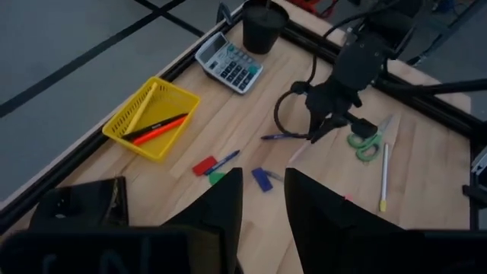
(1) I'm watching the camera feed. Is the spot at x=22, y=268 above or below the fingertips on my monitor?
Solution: below
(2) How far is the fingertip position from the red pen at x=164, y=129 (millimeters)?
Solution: 415 mm
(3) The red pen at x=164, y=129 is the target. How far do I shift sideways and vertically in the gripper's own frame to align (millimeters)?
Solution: left by 170 mm, then down by 92 mm
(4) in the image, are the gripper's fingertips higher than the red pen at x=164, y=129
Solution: no
